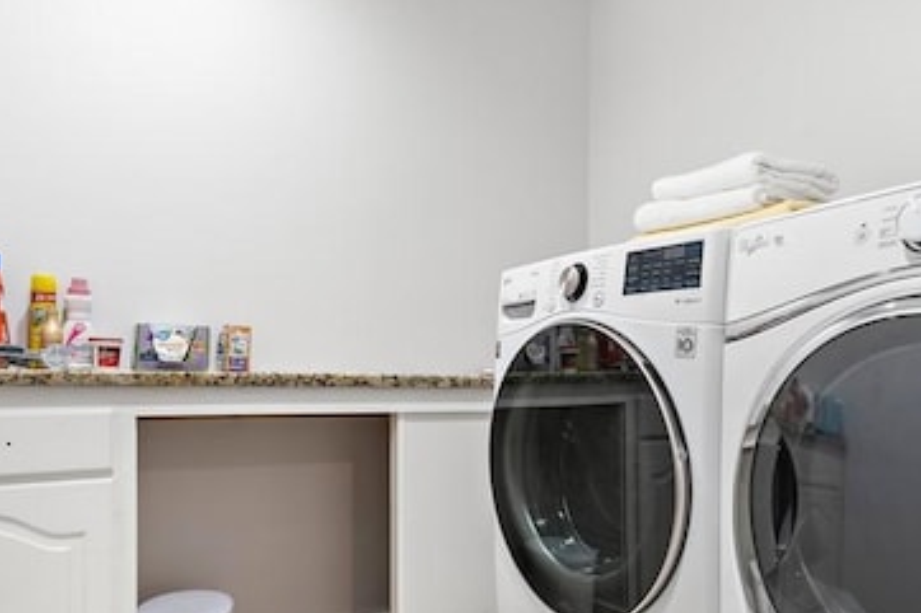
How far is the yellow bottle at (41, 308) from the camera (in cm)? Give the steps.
Endpoints: (43, 273), (43, 350)
True size ≈ 18.9 cm
Size in the image = 350 - 273 = 77 px
Focal length ≈ 710 px
Distance from the camera = focal length * true size / size in the image = 710 * 18.9 / 77 = 174.3 cm
